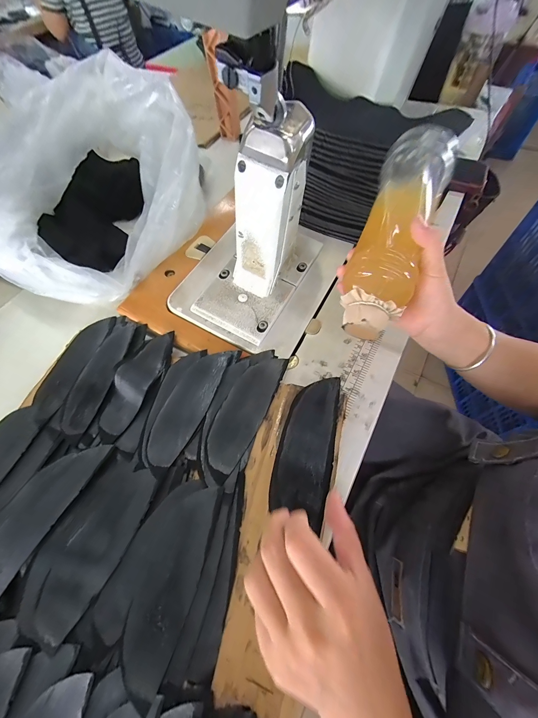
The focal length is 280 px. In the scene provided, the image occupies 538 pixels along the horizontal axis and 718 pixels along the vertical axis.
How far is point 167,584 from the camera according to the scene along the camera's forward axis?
232 mm

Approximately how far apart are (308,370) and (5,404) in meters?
0.359

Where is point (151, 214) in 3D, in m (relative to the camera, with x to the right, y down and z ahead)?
(-0.157, -0.193, 0.371)

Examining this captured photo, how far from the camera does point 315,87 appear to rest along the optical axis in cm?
37.1

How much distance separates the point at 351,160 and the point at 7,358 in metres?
0.514

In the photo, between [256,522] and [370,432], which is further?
[370,432]

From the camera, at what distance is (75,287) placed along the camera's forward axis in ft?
1.113

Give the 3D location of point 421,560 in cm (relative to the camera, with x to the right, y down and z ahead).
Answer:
(17.0, 22.5, 30.9)

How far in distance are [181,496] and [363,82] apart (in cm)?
55.8

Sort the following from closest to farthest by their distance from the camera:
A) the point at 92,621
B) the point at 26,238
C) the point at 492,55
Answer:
the point at 92,621, the point at 26,238, the point at 492,55

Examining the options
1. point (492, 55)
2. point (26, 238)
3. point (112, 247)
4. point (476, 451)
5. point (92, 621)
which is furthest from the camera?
point (492, 55)

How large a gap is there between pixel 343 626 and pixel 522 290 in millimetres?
991

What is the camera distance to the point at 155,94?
370 millimetres

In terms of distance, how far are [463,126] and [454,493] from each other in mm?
478

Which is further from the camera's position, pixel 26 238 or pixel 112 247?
pixel 112 247

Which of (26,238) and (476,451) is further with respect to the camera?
(26,238)

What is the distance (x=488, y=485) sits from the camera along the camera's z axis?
0.271 metres

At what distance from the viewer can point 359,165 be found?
0.348 m

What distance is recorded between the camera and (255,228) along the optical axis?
291 millimetres

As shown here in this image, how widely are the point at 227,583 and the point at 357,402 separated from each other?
208 millimetres

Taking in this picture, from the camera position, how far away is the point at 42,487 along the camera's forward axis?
0.265 metres

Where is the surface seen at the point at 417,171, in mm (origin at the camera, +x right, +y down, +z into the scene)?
(147, -186, 274)

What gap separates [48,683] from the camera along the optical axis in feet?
0.672
